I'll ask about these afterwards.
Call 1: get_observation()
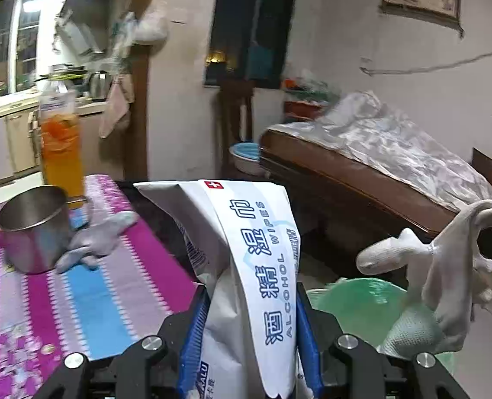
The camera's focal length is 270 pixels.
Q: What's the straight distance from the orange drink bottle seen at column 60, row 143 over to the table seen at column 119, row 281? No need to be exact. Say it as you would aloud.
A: eleven inches
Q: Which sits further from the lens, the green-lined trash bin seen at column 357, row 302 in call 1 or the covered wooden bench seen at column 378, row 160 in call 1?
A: the covered wooden bench
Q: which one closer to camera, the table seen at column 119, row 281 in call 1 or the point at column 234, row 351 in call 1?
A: the point at column 234, row 351 in call 1
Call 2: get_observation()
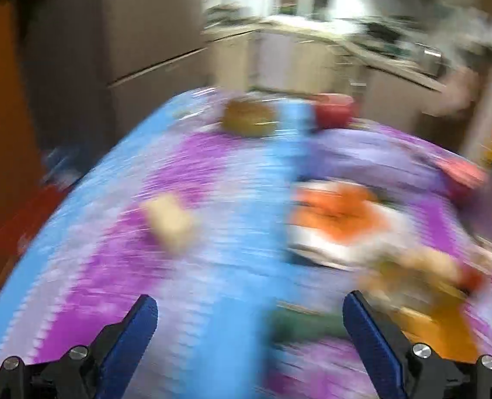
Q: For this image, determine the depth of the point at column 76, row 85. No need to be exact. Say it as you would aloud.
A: twenty-one inches
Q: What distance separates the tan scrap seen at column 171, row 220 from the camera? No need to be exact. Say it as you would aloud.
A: eight inches
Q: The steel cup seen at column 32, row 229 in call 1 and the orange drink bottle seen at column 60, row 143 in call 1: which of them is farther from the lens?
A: the orange drink bottle
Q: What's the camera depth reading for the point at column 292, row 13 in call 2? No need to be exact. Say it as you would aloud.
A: one hundred three inches
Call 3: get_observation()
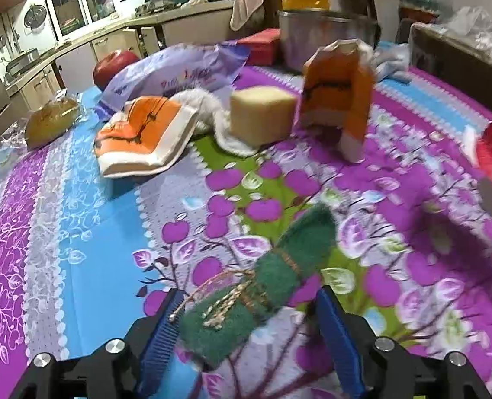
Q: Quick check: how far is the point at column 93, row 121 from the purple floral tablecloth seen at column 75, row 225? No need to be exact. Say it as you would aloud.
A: eight inches
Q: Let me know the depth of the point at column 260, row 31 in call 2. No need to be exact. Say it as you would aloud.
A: ninety-two inches
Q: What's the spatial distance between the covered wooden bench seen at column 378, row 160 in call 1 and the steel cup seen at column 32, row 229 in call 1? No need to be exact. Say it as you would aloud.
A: forty inches
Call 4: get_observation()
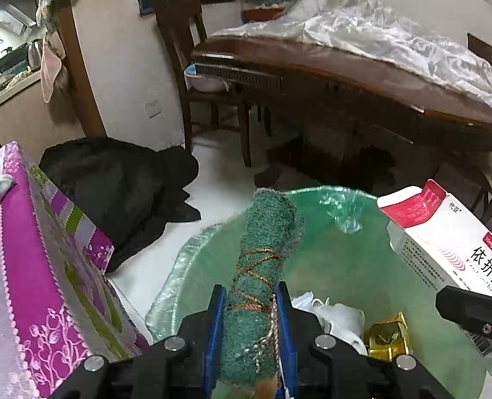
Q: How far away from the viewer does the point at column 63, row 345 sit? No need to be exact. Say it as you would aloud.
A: five inches
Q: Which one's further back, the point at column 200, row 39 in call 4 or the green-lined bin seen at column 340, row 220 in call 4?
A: the point at column 200, row 39 in call 4
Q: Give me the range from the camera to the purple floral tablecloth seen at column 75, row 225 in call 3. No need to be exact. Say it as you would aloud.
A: seven inches
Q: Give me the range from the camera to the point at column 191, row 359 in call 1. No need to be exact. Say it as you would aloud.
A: three inches
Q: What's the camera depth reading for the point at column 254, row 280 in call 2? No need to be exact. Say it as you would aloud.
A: eight inches
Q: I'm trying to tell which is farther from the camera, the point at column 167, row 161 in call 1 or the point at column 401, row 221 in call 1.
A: the point at column 167, row 161 in call 1
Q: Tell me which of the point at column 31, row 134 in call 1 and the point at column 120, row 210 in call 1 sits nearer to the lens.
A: the point at column 120, row 210 in call 1
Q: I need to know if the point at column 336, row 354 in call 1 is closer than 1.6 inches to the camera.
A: no
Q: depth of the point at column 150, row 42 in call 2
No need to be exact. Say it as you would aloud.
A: twenty-three inches
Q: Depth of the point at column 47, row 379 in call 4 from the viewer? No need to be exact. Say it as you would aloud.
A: five inches
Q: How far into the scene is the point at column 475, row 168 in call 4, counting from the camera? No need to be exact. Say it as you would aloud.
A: thirty-one inches
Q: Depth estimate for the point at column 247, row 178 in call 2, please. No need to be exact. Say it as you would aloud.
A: twelve inches
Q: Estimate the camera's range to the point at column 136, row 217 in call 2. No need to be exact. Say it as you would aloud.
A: ten inches
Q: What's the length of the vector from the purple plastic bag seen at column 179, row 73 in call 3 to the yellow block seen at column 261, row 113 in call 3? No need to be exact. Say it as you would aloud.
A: five inches
